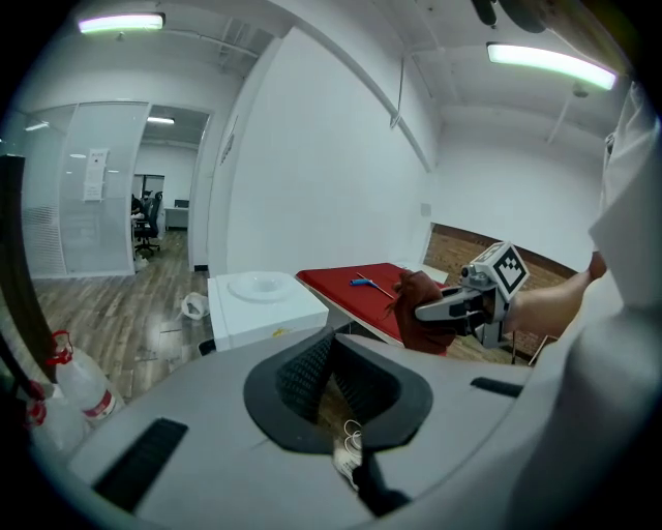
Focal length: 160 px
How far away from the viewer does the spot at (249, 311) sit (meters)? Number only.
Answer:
0.327
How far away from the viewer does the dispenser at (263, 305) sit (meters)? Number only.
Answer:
0.356
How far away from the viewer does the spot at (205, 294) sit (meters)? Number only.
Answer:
1.505
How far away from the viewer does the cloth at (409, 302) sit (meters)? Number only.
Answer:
0.224
